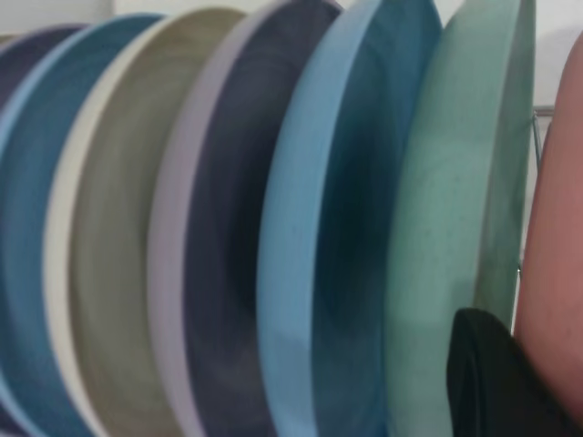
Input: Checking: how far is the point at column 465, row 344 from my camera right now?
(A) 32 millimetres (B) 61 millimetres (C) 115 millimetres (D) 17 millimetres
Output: C
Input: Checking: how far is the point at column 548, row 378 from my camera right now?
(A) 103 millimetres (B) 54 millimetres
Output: A
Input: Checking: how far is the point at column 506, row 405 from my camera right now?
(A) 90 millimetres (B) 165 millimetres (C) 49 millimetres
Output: A
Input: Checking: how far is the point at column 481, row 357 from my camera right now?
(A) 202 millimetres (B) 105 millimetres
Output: B
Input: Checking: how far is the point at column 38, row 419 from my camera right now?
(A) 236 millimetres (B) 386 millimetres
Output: A
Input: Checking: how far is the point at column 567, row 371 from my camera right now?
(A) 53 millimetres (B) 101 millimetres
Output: B
